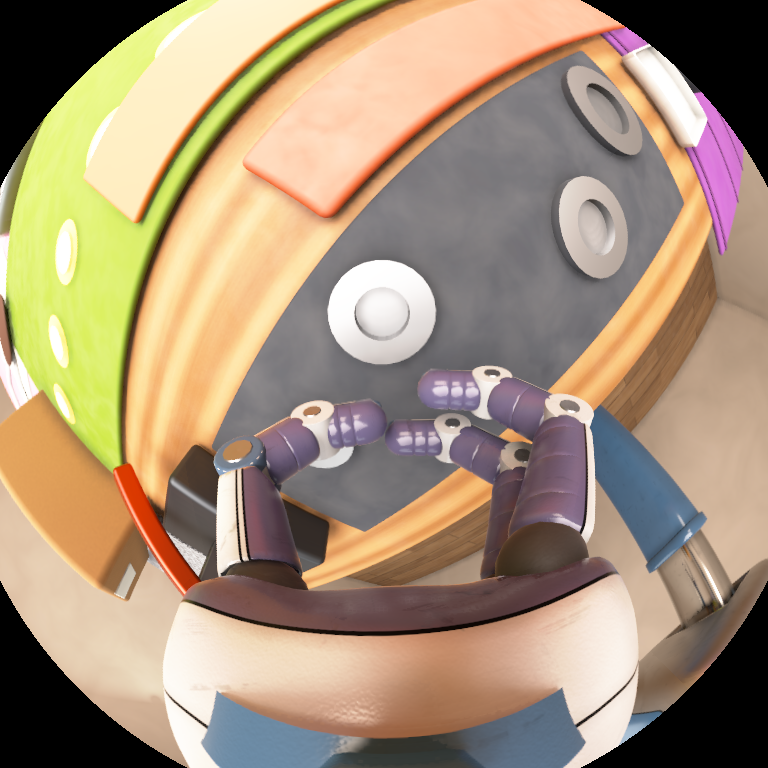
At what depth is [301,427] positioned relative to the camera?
0.09 metres

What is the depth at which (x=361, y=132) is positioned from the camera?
10.0 centimetres

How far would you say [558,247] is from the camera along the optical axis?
0.14m

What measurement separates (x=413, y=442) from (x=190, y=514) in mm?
249

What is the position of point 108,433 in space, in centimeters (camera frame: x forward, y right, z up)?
(20.4, -37.3, -6.7)

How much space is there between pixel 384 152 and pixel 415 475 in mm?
252

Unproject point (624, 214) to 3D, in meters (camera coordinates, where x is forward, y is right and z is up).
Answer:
(0.117, 0.203, 0.143)

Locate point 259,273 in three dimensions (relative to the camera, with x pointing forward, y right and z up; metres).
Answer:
(0.153, -0.085, 0.076)

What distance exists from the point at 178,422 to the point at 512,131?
38.3 centimetres

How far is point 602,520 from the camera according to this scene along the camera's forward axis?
1.06 meters

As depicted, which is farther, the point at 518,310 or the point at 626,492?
the point at 626,492

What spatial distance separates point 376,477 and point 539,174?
282 mm

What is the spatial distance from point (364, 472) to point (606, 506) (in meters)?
1.82

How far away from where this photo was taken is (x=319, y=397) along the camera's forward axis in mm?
190

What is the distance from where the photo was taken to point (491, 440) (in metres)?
0.09

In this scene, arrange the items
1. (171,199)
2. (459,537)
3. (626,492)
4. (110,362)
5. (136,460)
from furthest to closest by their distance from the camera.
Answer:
(459,537) → (626,492) → (136,460) → (110,362) → (171,199)

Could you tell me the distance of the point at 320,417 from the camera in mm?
97

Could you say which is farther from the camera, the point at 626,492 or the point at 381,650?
the point at 626,492

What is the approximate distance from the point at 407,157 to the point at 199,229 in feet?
0.50

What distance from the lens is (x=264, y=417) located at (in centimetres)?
19.8

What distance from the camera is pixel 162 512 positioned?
30.1cm

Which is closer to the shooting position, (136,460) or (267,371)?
(267,371)

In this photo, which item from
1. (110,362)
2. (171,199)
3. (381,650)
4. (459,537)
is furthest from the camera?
(459,537)
